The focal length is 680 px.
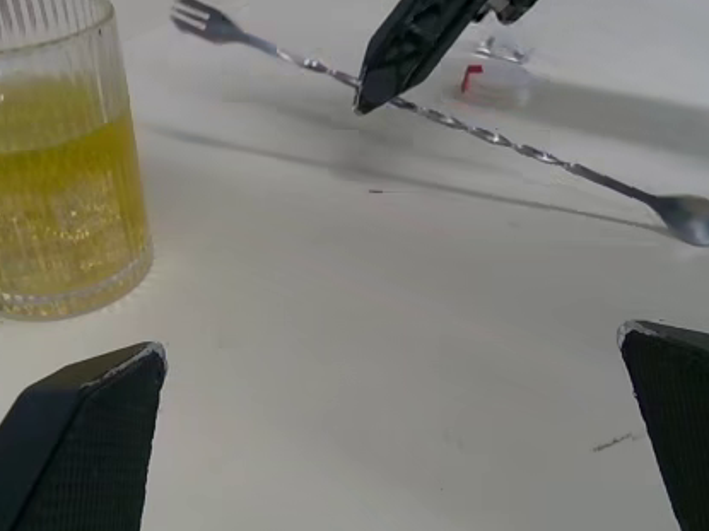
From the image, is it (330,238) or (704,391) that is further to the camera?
(330,238)

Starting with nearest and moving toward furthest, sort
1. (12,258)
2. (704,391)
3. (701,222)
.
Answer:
1. (704,391)
2. (12,258)
3. (701,222)

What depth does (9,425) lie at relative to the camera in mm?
68

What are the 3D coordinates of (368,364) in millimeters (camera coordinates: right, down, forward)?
(5, 32, 224)

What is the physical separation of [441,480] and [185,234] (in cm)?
15.2

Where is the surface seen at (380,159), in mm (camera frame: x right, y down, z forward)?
(13, -53, 339)

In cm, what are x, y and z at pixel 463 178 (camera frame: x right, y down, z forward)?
(5.2, -4.2, 32.5)

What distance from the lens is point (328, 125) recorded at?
1.206ft

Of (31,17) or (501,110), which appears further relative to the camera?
(501,110)

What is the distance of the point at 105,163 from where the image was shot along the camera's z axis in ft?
0.71

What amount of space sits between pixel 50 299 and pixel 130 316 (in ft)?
0.09

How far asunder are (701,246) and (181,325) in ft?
0.70

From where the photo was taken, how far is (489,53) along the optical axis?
45.3 cm

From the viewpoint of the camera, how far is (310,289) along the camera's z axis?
0.26 m

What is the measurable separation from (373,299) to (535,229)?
0.09 metres

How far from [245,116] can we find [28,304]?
18.3 cm

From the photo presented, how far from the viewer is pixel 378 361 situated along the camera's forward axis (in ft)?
0.74

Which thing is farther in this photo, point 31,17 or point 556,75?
point 556,75

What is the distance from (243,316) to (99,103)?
0.281 ft

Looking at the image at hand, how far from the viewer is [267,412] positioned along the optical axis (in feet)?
0.68

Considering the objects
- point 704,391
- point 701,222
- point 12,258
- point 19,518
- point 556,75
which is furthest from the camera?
point 556,75

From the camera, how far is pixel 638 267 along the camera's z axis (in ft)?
0.90

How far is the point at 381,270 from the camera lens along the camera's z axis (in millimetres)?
266
